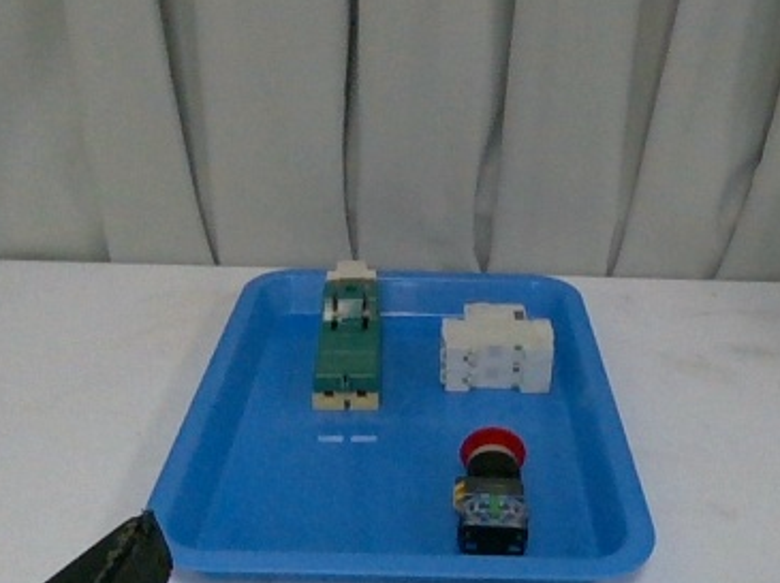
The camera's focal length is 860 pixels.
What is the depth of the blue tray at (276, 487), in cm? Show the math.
Real size ≈ 26.1 cm
Edges: (184, 421), (622, 431)
Apparent size = √((622 − 184)² + (431 − 421)²) = 438 px
Depth = focal length × real size ÷ apparent size = 860 × 26.1 ÷ 438 = 51.2 cm
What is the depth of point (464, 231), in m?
0.722
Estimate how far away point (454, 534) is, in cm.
47.2
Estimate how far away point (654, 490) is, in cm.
51.2
